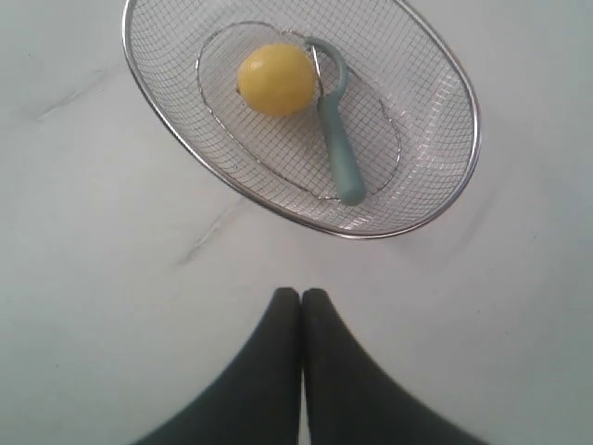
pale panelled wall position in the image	Pale panelled wall not visible.
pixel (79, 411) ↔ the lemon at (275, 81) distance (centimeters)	29.4
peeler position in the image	(340, 149)
